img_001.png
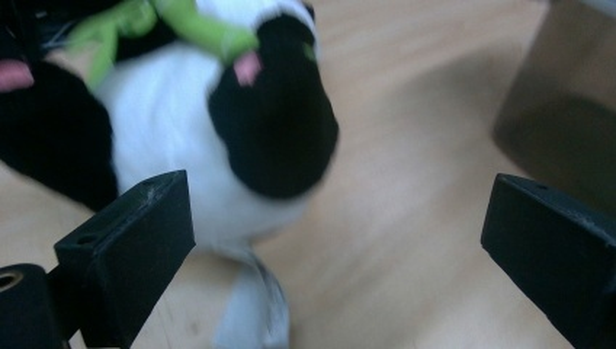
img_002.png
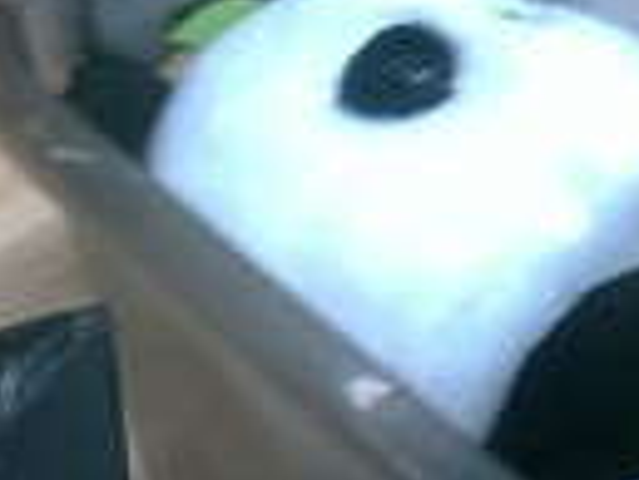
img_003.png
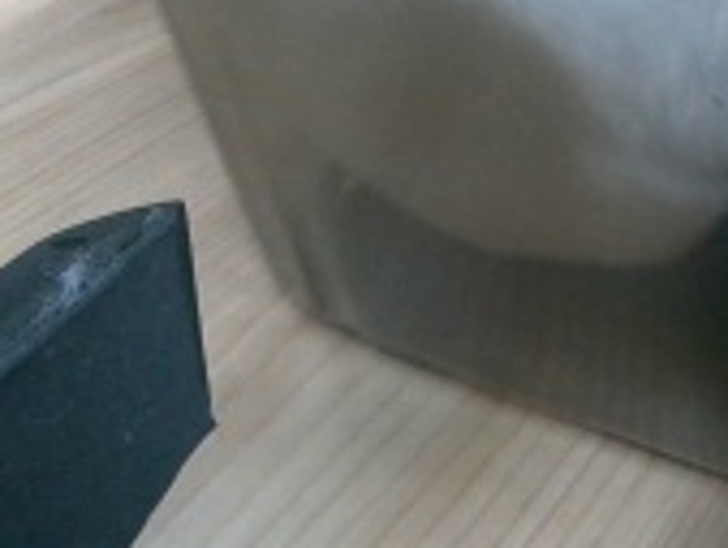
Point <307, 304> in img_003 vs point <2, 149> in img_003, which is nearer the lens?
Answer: point <307, 304> in img_003
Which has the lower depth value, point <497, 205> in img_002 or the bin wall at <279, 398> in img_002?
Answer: the bin wall at <279, 398> in img_002
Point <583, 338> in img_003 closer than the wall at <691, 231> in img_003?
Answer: no
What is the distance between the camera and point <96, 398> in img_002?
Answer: approximately 9.4 cm
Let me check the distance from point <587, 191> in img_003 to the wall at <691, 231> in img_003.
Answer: approximately 1.3 cm
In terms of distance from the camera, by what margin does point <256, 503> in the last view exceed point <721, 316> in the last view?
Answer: approximately 5.0 cm
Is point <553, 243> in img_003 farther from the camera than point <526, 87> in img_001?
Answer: no
